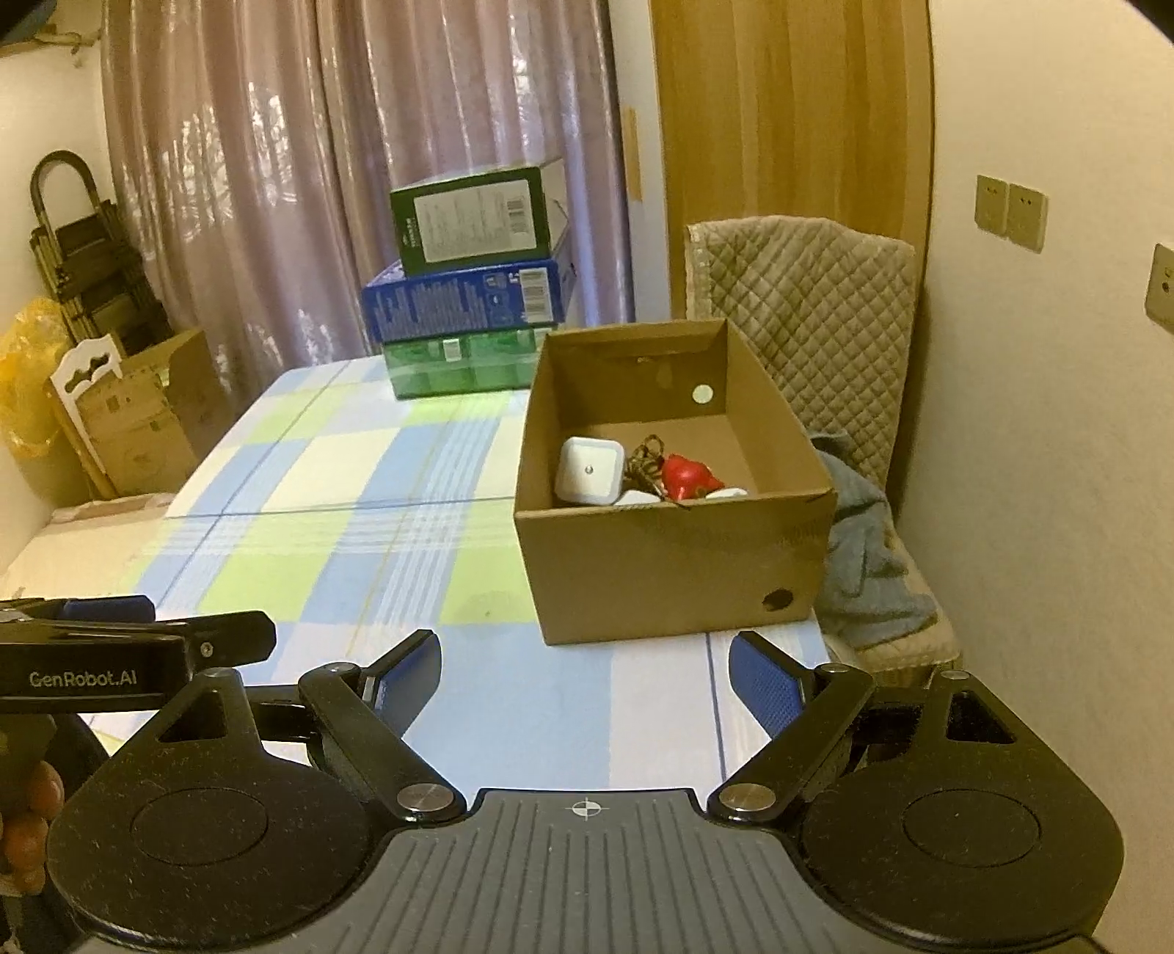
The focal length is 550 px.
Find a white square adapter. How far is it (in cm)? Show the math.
Position in the image: (589, 470)
Opposite edges: (558, 469), (623, 475)
Size in pixels = √((623 - 558)² + (475 - 469)²) = 65 px
Physical size ≈ 6.4 cm
Distance from the camera = focal length × physical size / size in pixels = 550 × 6.4 / 65 = 54.2 cm
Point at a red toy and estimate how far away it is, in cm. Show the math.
Position in the image: (688, 475)
Opposite edges: (662, 480), (710, 471)
Size in pixels = √((710 - 662)² + (480 - 471)²) = 49 px
Physical size ≈ 4.8 cm
Distance from the camera = focal length × physical size / size in pixels = 550 × 4.8 / 49 = 53.9 cm
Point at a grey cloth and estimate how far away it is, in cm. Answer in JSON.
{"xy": [866, 558], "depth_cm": 80.4}
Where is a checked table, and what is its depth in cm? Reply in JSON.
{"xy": [331, 514], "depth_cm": 59.3}
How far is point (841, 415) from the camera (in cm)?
91.6
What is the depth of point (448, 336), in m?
0.727
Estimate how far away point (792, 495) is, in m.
0.330
